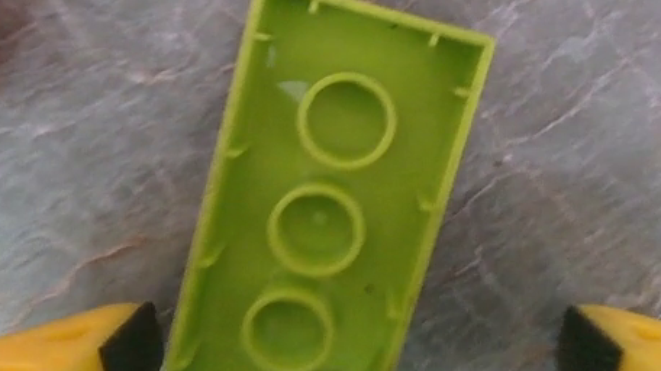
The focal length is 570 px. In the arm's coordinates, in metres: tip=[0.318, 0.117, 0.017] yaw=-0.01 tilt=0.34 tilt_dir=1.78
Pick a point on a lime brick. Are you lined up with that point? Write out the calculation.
Lime brick: at (332, 236)
Where the gripper would land: (360, 330)
Error right in the image ≈ -0.003 m
Error up in the image ≈ 0.018 m
Image right, in the arm's axes = (cos(yaw), sin(yaw)) = (cos(-0.01), sin(-0.01)) = (1.000, -0.010)
Image up, in the arm's axes = (-sin(yaw), cos(yaw)) = (0.010, 1.000)
Move = error right × image right + error up × image up = -0.003 × (1.000, -0.010) + 0.018 × (0.010, 1.000) = (-0.003, 0.018) m
Target = tip + move = (0.318, 0.117) + (-0.003, 0.018) = (0.315, 0.135) m
Length of the move = √((-0.003)² + 0.018²) = 0.018 m
Lined up (within 0.02 m)? 0.018 < 0.02, so yes
